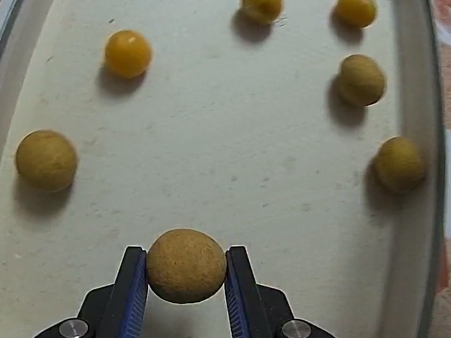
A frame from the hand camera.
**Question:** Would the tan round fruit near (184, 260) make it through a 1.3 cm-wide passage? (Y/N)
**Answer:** N

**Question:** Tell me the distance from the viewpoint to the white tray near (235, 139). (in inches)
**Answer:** 6.8 in

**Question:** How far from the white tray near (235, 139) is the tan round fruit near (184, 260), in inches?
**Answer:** 3.1 in

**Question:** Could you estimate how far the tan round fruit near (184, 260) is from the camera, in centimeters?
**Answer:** 10.8 cm

